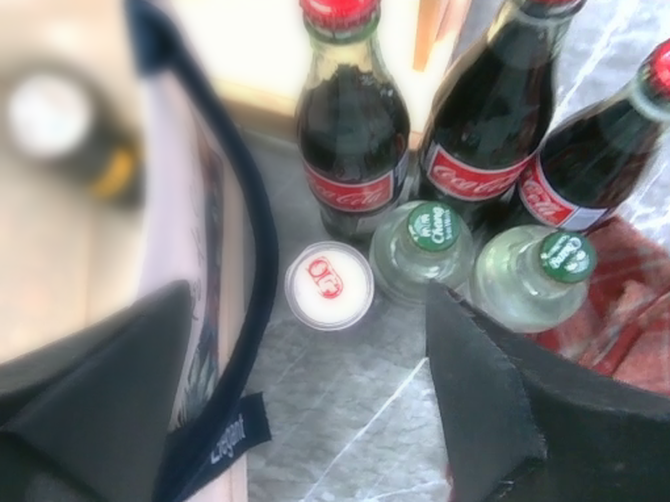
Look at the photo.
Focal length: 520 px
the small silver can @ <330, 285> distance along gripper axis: 8.4 cm
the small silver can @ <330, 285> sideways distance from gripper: 0.8 cm to the right
